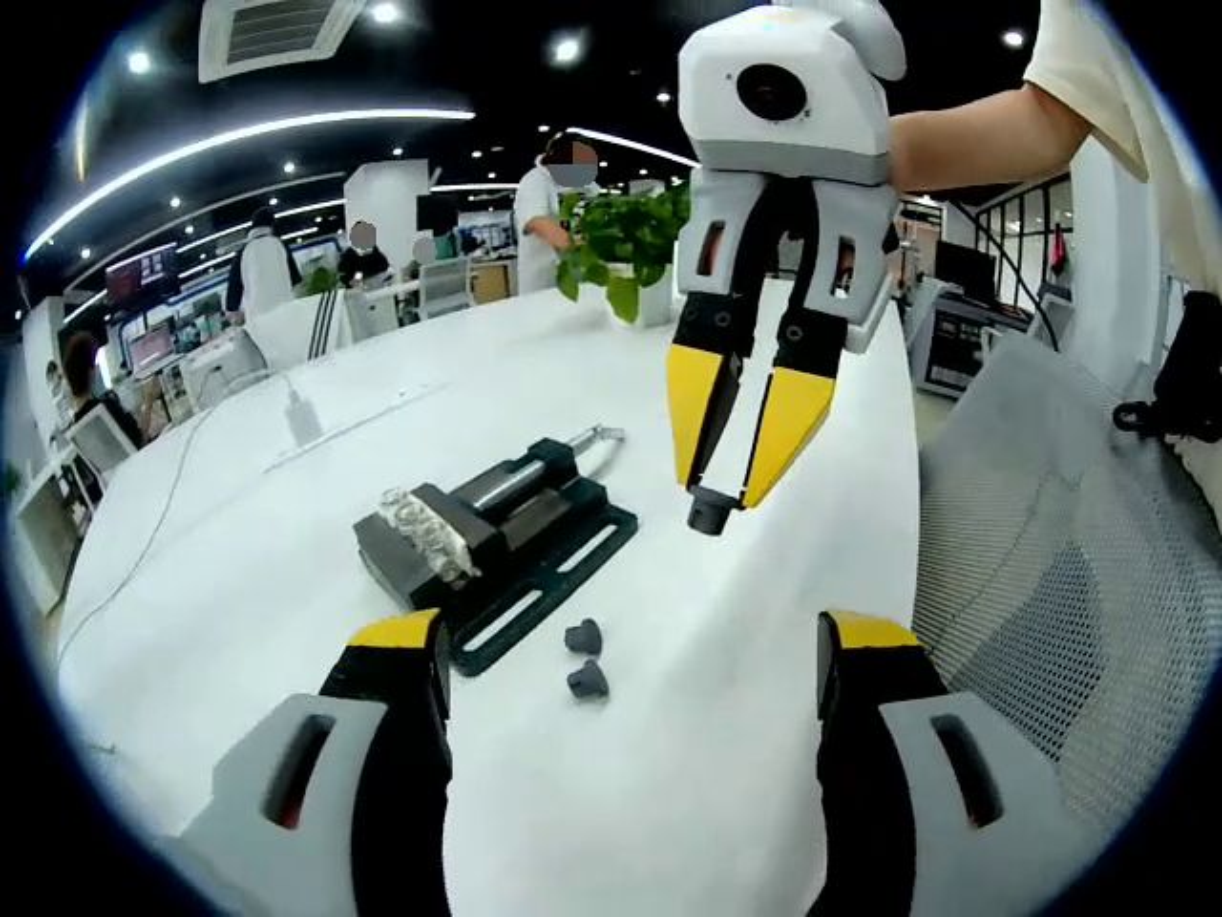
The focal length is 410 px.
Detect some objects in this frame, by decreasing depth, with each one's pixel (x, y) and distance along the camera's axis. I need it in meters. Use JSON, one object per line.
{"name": "white office chair", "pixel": [445, 285], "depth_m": 2.817}
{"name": "green potted plant", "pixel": [321, 279], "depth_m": 2.145}
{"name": "green potted plant", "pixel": [623, 245], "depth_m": 0.673}

